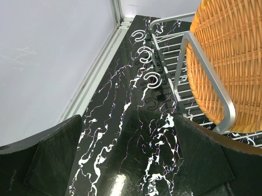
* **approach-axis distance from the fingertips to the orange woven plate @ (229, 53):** 3.3 inches.
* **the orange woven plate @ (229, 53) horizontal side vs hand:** Right.
